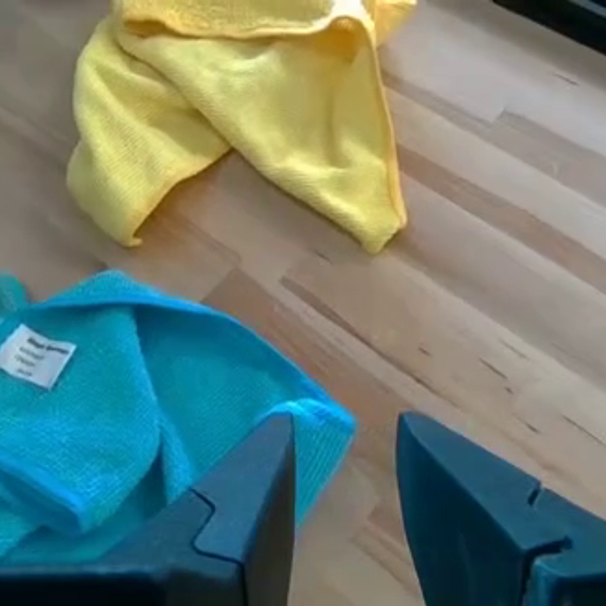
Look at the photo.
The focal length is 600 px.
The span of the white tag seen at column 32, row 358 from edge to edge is 2 cm.
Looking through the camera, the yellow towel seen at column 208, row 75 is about 31 cm away.
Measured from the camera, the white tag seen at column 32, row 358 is 25 cm away.
